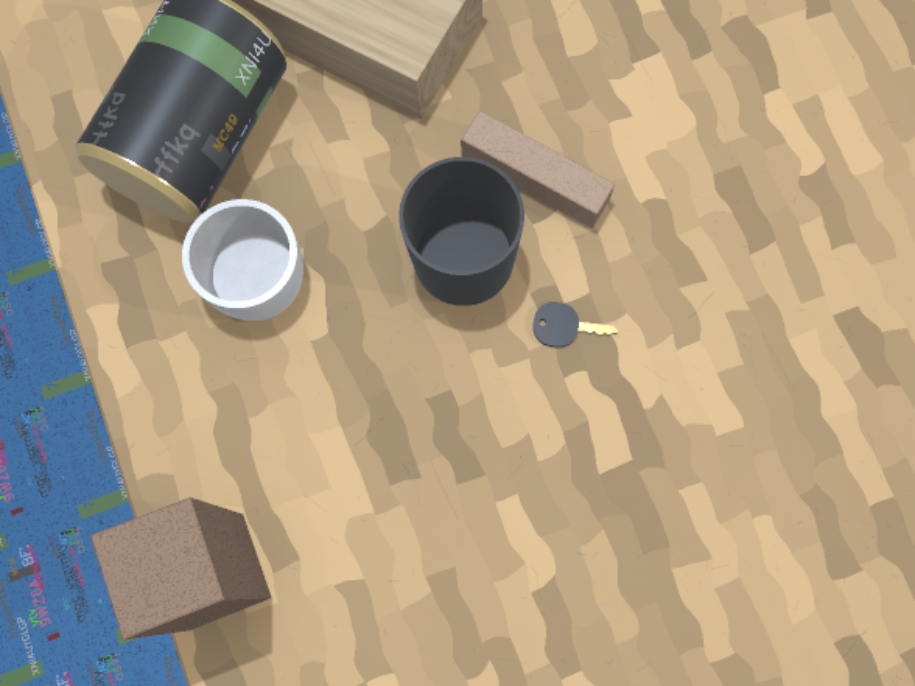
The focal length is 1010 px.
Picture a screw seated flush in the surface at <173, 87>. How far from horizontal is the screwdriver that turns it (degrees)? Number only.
78
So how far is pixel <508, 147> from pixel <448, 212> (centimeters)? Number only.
5
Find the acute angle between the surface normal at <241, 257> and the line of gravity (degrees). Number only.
0
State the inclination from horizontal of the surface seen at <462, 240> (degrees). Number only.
0
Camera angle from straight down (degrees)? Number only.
14
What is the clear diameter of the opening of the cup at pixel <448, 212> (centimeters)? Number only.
6
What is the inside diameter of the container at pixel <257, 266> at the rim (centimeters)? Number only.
5
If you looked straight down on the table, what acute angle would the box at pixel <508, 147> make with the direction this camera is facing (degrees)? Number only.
54
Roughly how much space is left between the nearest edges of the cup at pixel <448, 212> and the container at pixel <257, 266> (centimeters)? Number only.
6
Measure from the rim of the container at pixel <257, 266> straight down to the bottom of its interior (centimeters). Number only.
4
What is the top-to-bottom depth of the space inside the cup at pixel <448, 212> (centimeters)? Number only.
7
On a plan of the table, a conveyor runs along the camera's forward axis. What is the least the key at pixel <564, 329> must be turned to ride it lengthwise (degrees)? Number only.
78
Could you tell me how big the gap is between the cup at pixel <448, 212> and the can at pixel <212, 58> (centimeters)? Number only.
10
